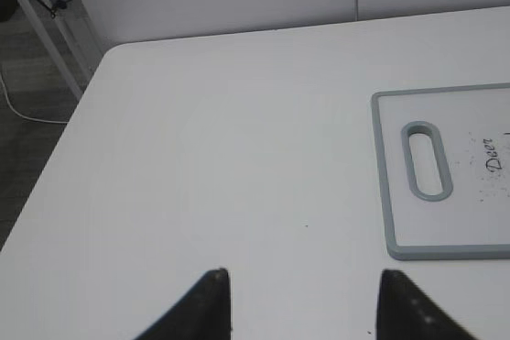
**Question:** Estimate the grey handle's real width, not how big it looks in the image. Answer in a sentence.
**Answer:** The physical width of the grey handle comes out to 1.6 inches.

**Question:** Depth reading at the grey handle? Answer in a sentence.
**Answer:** The grey handle lies at roughly 19.4 inches from the camera.

